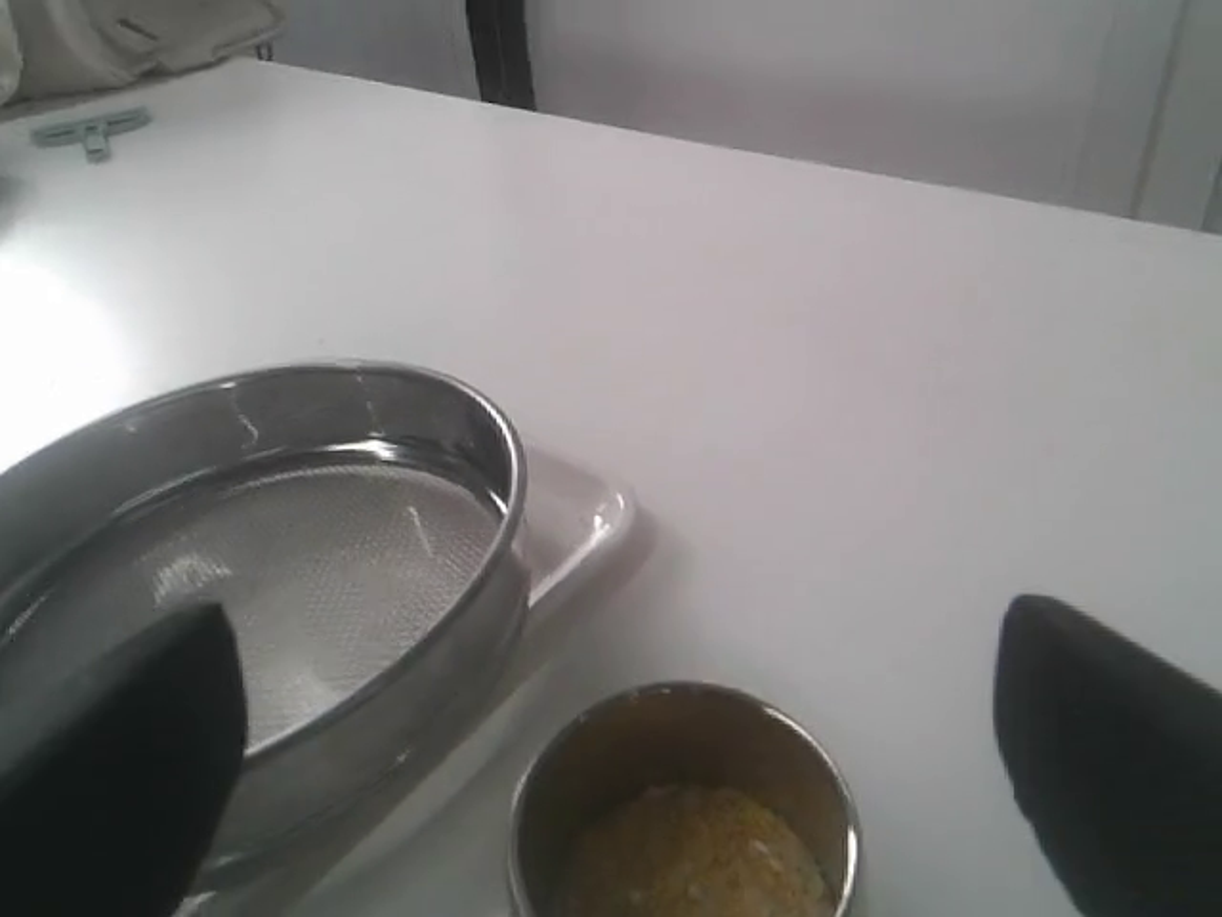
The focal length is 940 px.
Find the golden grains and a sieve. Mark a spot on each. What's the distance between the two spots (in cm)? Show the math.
Golden grains: at (697, 851), depth ~ 21.9 cm
Sieve: at (480, 574), depth ~ 27.0 cm
Gap across the image ~ 8.0 cm
Depth gap = 27.0 - 21.9 = 5.1 cm
Straight-line distance = sqrt(gap across the image**2 + depth gap**2) = sqrt(8.0**2 + 5.1**2) = 9.5 cm
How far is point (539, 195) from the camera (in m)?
0.67
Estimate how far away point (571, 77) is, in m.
1.25
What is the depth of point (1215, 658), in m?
0.30
